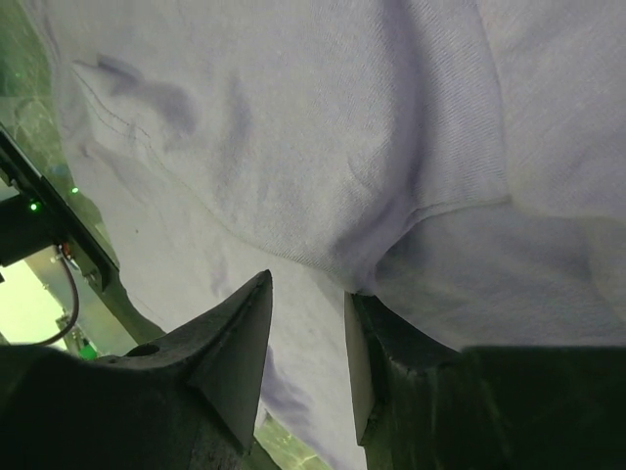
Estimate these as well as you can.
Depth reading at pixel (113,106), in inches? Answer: I'd say 6.6 inches.
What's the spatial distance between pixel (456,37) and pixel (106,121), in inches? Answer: Approximately 6.2 inches.
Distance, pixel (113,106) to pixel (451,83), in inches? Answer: They're about 5.8 inches apart.
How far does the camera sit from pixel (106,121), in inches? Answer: 6.9 inches from the camera.
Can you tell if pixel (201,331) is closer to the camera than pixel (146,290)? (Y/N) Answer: Y.
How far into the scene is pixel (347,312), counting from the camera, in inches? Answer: Its depth is about 5.0 inches.
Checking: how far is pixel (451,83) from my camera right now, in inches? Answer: Around 3.5 inches.
